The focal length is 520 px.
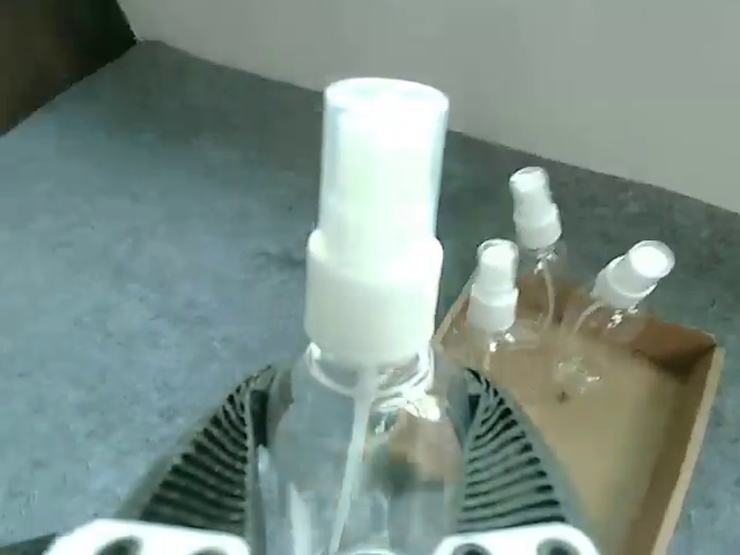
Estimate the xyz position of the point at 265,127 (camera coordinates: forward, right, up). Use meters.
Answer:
(0.526, -0.119, 0.152)

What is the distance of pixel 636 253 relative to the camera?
225 millimetres

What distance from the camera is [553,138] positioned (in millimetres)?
448

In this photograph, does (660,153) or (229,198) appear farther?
(229,198)

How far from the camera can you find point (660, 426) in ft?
1.056

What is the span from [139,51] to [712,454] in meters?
0.697

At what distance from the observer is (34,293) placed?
433 millimetres

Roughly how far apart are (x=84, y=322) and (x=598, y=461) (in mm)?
383

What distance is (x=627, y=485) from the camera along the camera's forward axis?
305 mm

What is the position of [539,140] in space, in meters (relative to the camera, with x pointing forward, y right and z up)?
(0.458, 0.136, 0.121)

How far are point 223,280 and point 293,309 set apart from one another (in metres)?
0.067

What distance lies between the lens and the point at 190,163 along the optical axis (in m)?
0.505

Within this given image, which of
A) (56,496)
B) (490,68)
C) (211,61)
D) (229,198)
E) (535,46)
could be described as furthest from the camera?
(211,61)

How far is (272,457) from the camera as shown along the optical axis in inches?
4.12

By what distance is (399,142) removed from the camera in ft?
0.274

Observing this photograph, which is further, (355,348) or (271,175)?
(271,175)

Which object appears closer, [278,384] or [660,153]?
[278,384]

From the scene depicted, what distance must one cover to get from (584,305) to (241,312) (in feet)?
0.812

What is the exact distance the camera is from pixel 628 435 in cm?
32.1

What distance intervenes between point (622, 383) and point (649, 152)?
190 millimetres

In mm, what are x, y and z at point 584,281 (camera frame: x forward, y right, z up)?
(388, 149, -2)

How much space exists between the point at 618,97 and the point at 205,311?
35.2 cm

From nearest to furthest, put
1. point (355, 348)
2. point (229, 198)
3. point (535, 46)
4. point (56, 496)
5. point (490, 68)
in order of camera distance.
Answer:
point (355, 348)
point (56, 496)
point (535, 46)
point (490, 68)
point (229, 198)
